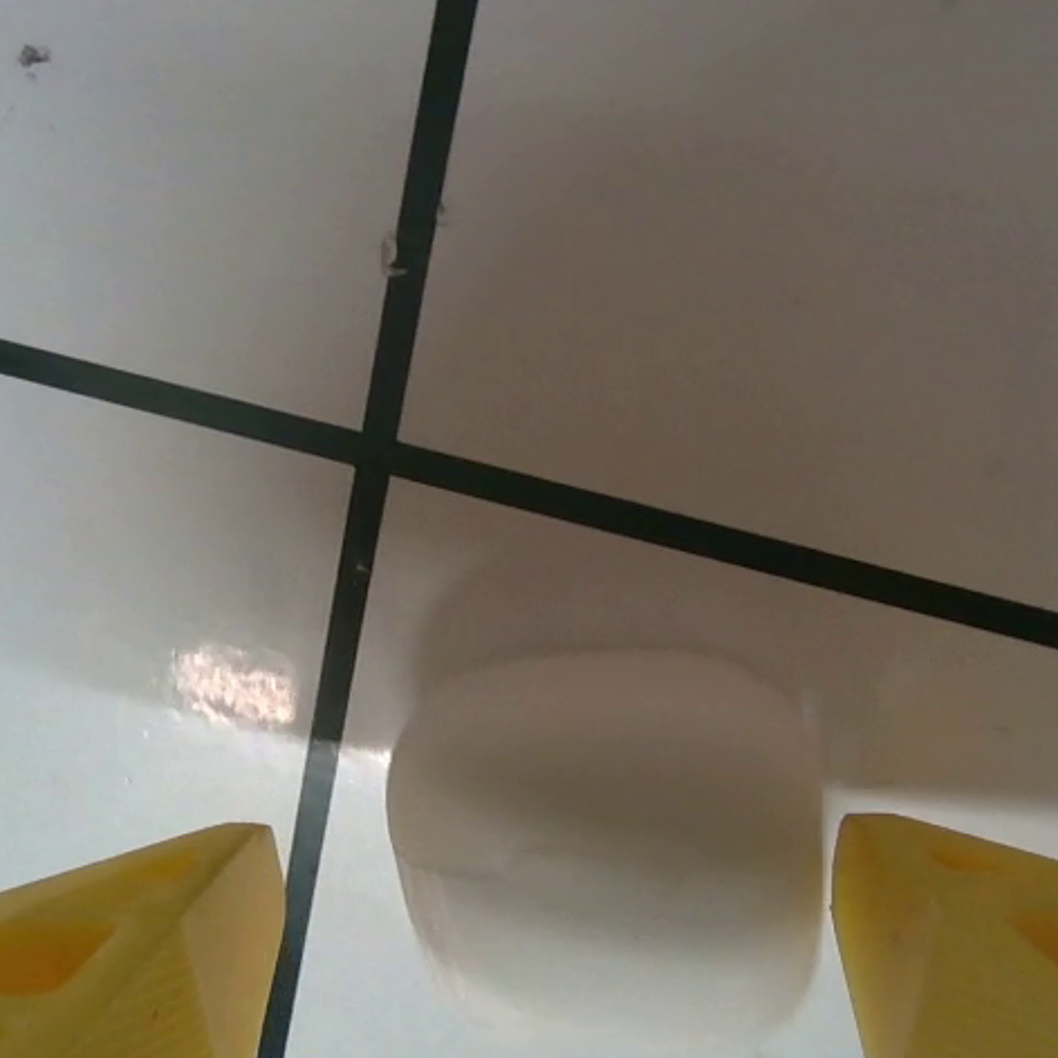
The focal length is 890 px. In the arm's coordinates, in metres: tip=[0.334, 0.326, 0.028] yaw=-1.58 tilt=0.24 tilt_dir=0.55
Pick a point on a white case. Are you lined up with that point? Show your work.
White case: at (604, 852)
Going straight down, the gripper lands at: (559, 840)
Gap right in the image ~ 0.005 m
Gap up in the image ~ -0.002 m
Image right, in the arm's axes = (cos(yaw), sin(yaw)) = (cos(-1.58), sin(-1.58)) = (-0.009, -1.000)
Image up, in the arm's axes = (-sin(yaw), cos(yaw)) = (1.000, -0.009)
Move = gap right * image right + gap up * image up = 0.005 * (-0.009, -1.000) + (-0.002) * (1.000, -0.009) = (-0.002, -0.005) m
Goal = tip + move = (0.334, 0.326) + (-0.002, -0.005) = (0.332, 0.321) m
Distance to move = sqrt((-0.002)**2 + (-0.005)**2) = 0.005 m
Lined up (within 0.02 m)? 0.005 < 0.02, so yes
